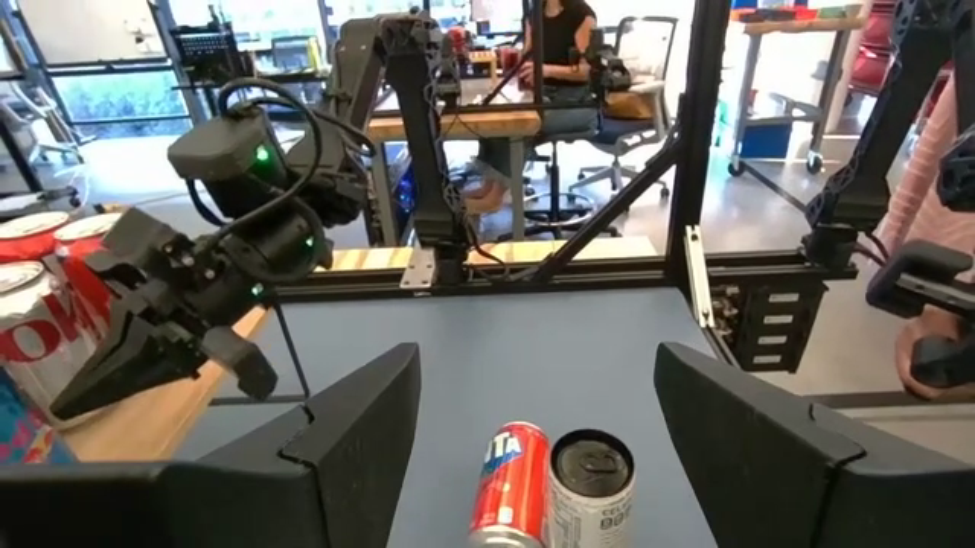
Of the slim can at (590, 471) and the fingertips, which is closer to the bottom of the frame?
The slim can at (590, 471).
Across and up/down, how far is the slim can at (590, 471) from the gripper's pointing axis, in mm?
51 mm to the right / 163 mm down.
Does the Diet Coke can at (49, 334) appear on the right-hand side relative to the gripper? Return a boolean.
False
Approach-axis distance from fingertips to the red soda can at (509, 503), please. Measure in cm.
~20.5 cm.
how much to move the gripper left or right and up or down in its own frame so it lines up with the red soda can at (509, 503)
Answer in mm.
3 mm to the right / 241 mm down.
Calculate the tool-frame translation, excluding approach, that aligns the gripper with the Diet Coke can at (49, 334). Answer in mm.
322 mm to the left / 99 mm down.
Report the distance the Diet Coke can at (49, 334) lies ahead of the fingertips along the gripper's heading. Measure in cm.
~21.1 cm.
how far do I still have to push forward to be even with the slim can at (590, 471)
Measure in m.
~0.152 m.
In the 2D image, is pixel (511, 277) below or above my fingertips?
Above.
